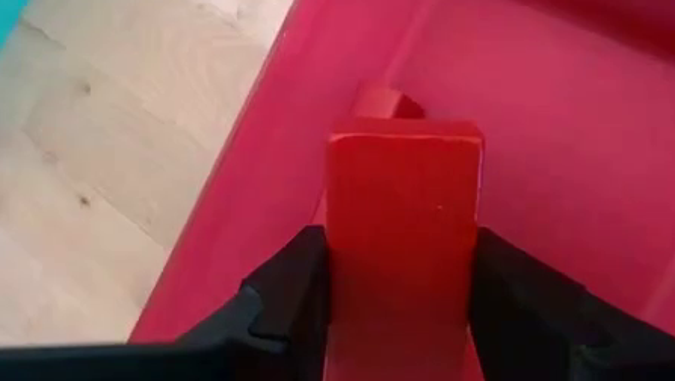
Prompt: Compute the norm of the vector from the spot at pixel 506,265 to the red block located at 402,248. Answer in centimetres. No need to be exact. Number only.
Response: 2

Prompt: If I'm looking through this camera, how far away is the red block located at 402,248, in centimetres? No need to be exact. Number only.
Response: 9

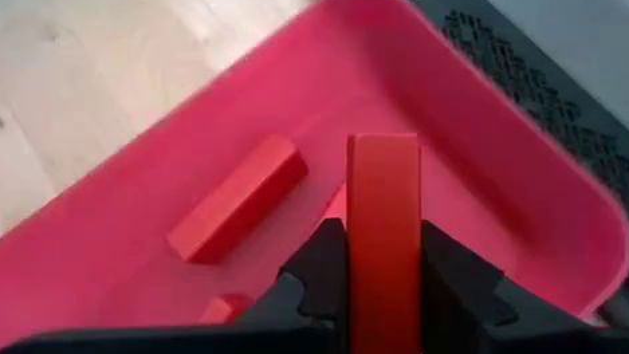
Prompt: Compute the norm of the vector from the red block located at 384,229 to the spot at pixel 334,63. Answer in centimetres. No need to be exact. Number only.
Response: 11

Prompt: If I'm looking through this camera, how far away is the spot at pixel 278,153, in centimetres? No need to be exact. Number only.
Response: 17

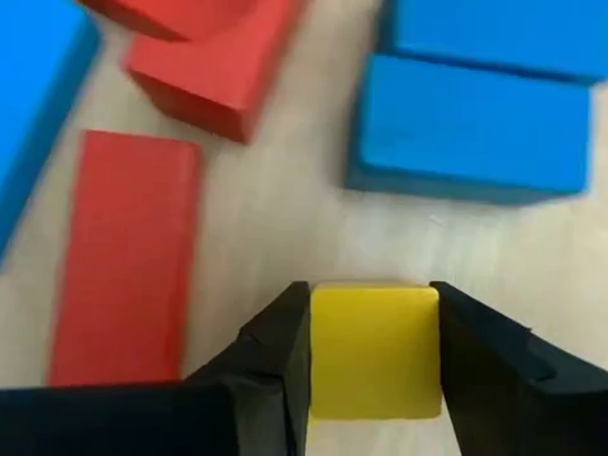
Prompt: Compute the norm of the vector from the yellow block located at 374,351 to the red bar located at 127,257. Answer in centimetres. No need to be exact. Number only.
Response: 7

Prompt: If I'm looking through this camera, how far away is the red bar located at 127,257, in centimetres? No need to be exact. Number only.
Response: 11

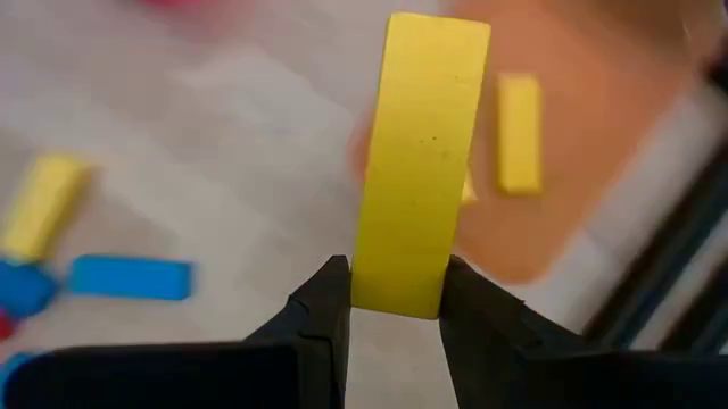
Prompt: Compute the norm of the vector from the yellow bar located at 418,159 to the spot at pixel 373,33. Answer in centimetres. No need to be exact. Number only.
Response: 19

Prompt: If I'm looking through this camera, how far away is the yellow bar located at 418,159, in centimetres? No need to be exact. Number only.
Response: 9

